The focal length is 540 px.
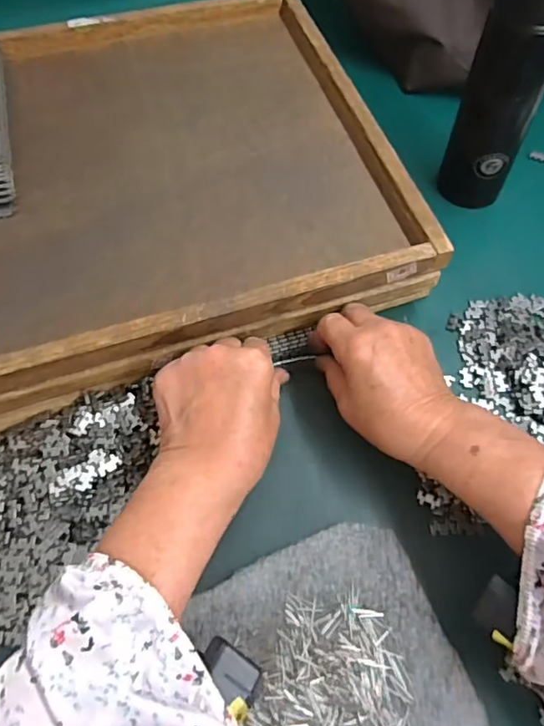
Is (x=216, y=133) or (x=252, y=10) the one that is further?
(x=252, y=10)

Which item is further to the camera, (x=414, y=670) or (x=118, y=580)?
(x=414, y=670)

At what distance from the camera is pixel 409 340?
373 millimetres

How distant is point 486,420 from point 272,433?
139mm

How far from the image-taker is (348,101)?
1.589 feet

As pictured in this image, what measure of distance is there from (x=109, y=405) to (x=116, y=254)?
11.8 cm

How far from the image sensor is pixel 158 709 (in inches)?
10.26

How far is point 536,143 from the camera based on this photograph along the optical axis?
1.798 ft

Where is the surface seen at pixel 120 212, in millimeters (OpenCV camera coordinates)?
(-126, -128, 451)

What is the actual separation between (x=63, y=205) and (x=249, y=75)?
0.243 meters

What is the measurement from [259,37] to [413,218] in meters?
0.315

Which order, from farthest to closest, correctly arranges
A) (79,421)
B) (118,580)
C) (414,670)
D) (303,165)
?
(303,165)
(79,421)
(414,670)
(118,580)

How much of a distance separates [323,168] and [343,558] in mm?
319

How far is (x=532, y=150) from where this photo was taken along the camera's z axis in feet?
1.782

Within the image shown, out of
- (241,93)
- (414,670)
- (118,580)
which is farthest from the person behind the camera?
(241,93)

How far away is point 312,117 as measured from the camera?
1.651 feet

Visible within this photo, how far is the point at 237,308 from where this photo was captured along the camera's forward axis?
1.268 feet

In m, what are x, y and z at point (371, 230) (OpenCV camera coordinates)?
(0.083, -0.112, 0.436)

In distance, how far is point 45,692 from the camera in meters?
0.259

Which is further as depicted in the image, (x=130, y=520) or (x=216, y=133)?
(x=216, y=133)

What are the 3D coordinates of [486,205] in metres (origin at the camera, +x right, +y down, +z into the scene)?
(0.216, -0.159, 0.517)

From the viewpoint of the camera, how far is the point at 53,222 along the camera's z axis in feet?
1.457

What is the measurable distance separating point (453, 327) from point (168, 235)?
0.834ft
